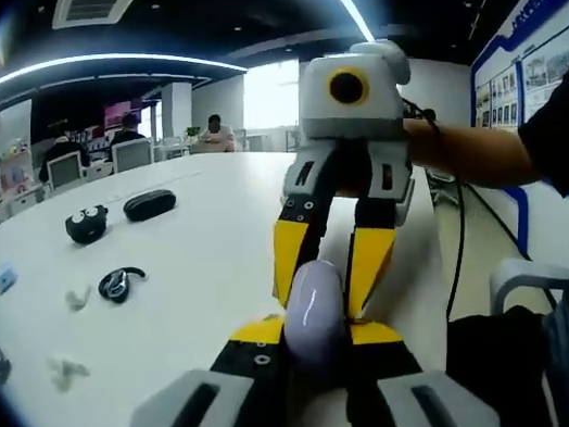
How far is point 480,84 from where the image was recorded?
2260 mm

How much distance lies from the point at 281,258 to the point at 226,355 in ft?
0.19

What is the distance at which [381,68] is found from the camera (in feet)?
0.39

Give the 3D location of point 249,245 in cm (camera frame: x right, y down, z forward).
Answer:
(-3.4, 3.0, 21.9)

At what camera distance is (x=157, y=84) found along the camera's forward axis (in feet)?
15.83

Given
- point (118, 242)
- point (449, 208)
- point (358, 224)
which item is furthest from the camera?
point (449, 208)

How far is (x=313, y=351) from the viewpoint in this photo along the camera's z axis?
72 millimetres

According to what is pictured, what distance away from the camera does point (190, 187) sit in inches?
17.84

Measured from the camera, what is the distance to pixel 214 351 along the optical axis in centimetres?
10.6

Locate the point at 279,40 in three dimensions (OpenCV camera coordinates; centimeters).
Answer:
(-21.5, -330.1, 350.8)

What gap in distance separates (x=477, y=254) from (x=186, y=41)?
16.265 ft

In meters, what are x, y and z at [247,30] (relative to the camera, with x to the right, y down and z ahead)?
(-0.767, -3.089, 2.983)

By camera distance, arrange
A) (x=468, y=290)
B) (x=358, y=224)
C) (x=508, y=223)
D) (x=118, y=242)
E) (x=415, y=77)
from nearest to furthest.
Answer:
(x=358, y=224), (x=118, y=242), (x=468, y=290), (x=508, y=223), (x=415, y=77)

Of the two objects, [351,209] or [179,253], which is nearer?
[179,253]

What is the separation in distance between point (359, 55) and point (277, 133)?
16.673ft

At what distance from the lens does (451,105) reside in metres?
3.09

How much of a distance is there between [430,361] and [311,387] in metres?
0.06

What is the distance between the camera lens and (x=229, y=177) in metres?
0.51

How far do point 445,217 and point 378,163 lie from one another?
2400mm

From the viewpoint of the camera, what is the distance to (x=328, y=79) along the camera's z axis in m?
0.13

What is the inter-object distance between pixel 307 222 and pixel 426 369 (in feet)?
0.34

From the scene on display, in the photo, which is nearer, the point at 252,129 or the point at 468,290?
the point at 468,290

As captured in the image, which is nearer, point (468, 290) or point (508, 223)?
point (468, 290)
